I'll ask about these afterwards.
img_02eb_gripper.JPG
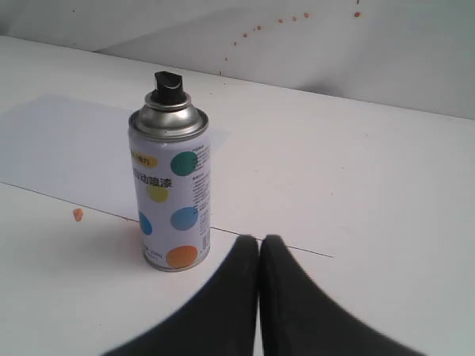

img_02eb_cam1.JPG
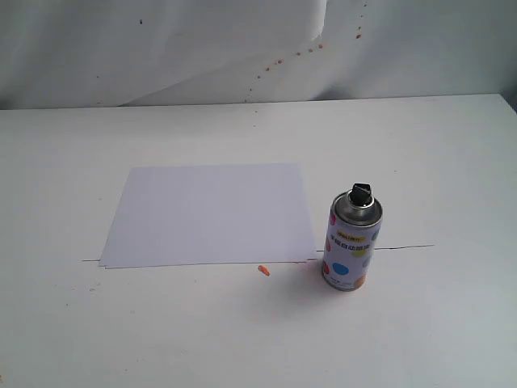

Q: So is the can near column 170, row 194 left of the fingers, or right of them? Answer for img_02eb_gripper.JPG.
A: left
